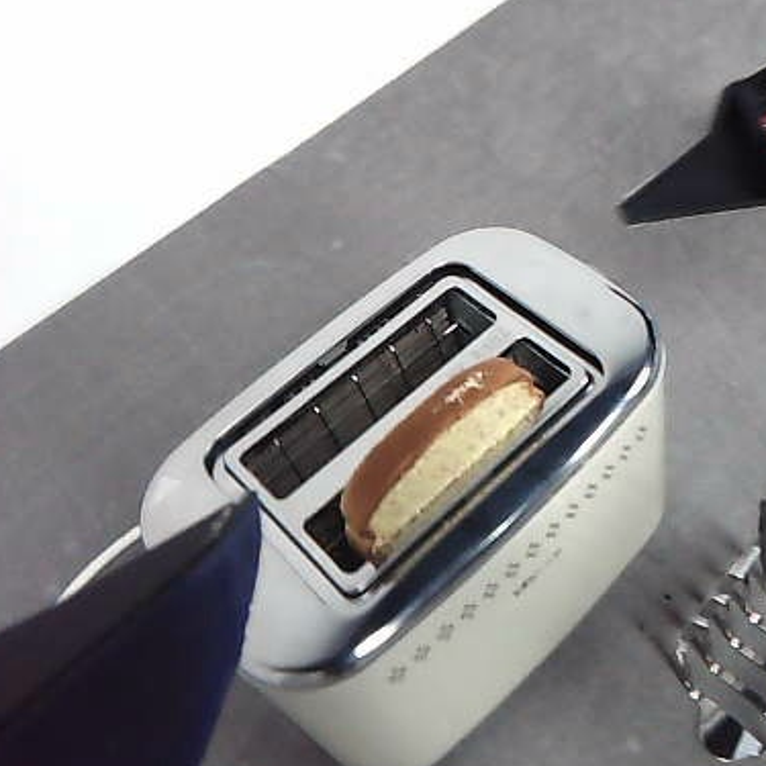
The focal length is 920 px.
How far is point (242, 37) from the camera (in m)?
0.775
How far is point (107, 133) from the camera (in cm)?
73.3
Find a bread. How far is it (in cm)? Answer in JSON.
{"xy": [436, 454], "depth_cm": 41.2}
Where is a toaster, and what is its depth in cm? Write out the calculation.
Pixel: (497, 658)
Opposite edges: (303, 344), (572, 629)
Apparent span = √((572 - 303)² + (629 - 344)²) = 392 px
Real span ≈ 21.7 cm
Distance = focal length · real span / apparent span = 920 · 21.7 / 392 = 50.9 cm
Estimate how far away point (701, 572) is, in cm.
56.2
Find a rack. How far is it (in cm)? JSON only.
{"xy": [730, 658], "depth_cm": 52.7}
